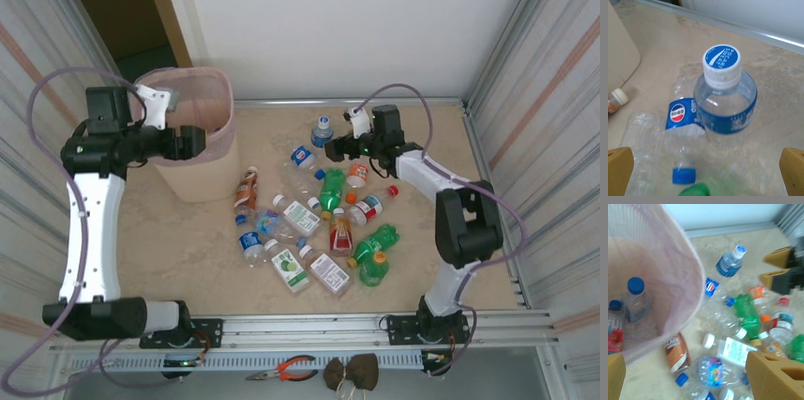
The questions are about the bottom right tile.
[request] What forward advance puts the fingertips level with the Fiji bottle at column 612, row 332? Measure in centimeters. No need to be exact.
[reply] 21 cm
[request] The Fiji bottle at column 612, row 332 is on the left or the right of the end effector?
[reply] left
